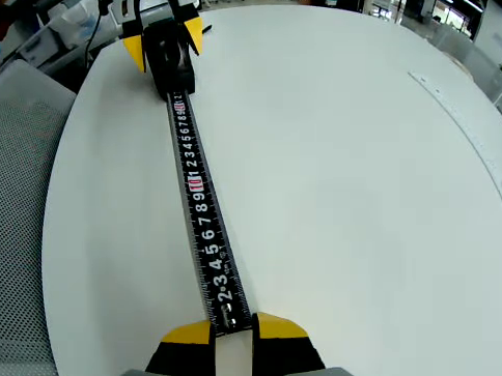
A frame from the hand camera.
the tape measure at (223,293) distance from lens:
12 centimetres
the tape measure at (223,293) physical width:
2 centimetres
